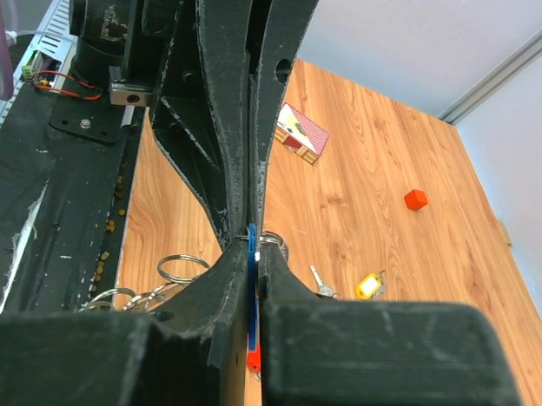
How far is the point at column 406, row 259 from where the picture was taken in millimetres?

559

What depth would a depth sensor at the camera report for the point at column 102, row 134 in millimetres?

412

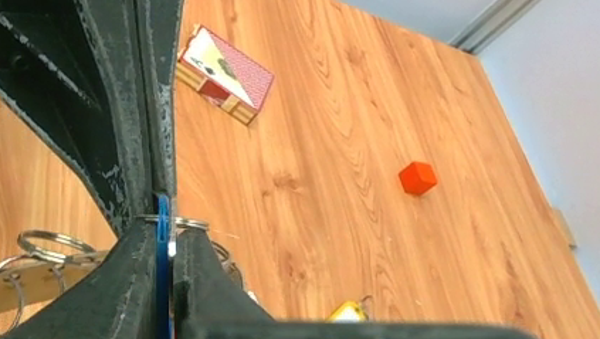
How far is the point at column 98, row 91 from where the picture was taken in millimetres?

159

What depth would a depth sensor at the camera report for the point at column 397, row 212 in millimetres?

634

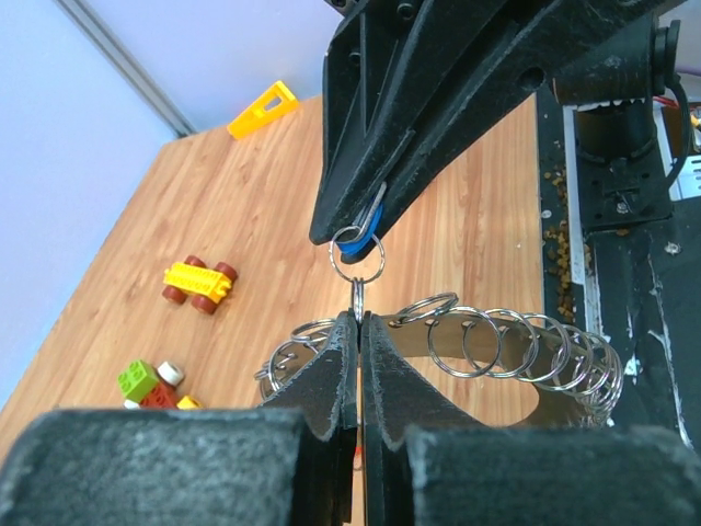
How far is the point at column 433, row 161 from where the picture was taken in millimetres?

147

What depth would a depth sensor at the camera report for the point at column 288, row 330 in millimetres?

501

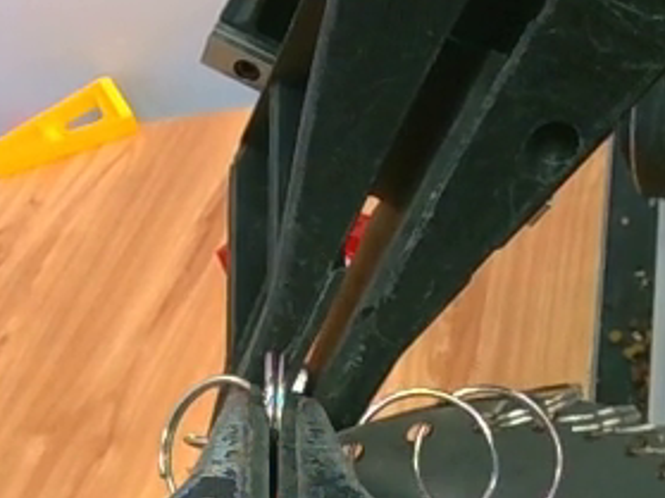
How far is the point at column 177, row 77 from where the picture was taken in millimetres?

882

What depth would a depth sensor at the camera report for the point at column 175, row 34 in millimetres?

857

